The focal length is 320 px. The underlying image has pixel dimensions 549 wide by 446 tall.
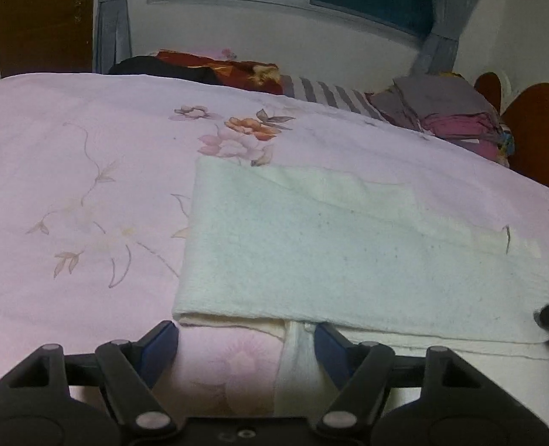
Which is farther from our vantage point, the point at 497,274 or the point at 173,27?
the point at 173,27

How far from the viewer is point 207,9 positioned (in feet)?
4.689

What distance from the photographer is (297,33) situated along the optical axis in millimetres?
1540

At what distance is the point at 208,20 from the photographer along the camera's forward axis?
146.7cm

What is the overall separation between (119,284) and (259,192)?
0.123 metres

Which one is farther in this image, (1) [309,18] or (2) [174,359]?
(1) [309,18]

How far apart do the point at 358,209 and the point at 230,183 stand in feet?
0.337

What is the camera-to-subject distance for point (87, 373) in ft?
0.259

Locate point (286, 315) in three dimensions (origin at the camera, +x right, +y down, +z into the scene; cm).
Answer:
(0.6, 4.8, 15.8)

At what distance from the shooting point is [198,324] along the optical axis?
5.75 inches

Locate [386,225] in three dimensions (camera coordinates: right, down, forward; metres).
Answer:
(0.089, 0.001, 0.240)

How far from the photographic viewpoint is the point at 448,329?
17.2 cm

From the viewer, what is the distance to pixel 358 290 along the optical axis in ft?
0.596

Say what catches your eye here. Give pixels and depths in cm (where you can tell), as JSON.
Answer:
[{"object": "cream-white knit garment", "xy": [340, 260], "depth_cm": 19.9}, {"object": "red heart-shaped headboard", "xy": [544, 136]}, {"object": "pink floral bedsheet", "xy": [42, 221], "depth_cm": 17.2}]

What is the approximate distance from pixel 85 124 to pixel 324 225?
0.865ft

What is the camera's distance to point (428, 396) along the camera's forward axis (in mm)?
62

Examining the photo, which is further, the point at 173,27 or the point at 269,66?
the point at 173,27

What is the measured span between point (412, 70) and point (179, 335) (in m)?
1.986
